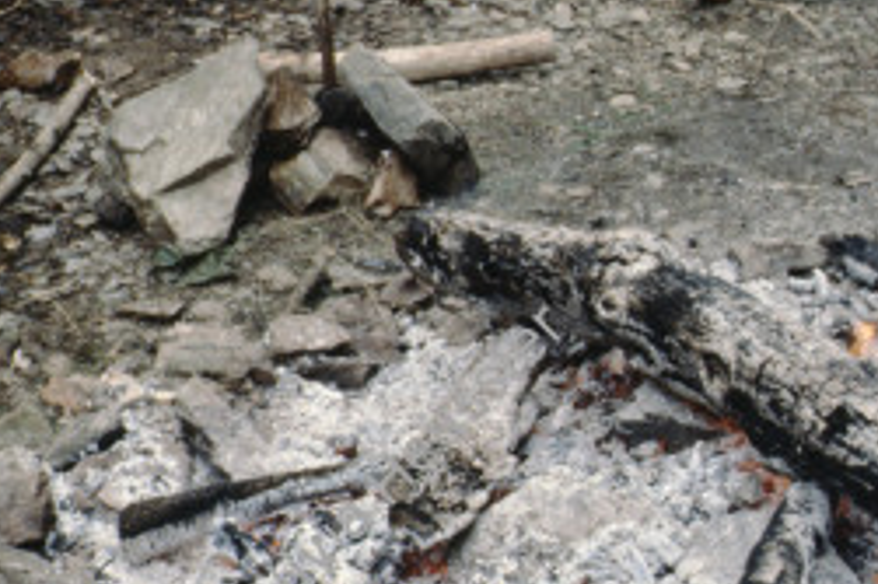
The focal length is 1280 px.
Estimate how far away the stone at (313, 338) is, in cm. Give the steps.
Edges: (263, 340), (349, 330)
Actual span ≈ 26.0 cm
Span in pixels = √((349 − 263)² + (340 − 330)²) = 87 px
Distance from the camera = focal length × actual span / span in pixels = 1280 × 26.0 / 87 = 382.5 cm
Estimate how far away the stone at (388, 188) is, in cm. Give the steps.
Edges: (386, 149), (386, 219)
Actual span ≈ 24.4 cm
Span in pixels = 219 − 149 = 70 px
Distance from the camera = focal length × actual span / span in pixels = 1280 × 24.4 / 70 = 446.2 cm
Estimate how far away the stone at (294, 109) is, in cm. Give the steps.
Edges: (288, 70), (280, 158)
Actual span ≈ 31.2 cm
Span in pixels = √((288 − 280)² + (158 − 70)²) = 88 px
Distance from the camera = focal length × actual span / span in pixels = 1280 × 31.2 / 88 = 453.8 cm
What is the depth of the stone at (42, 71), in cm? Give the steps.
Edges: (0, 69), (76, 74)
Actual span ≈ 32.1 cm
Span in pixels = √((76 − 0)² + (74 − 69)²) = 76 px
Distance from the camera = focal length × actual span / span in pixels = 1280 × 32.1 / 76 = 540.6 cm
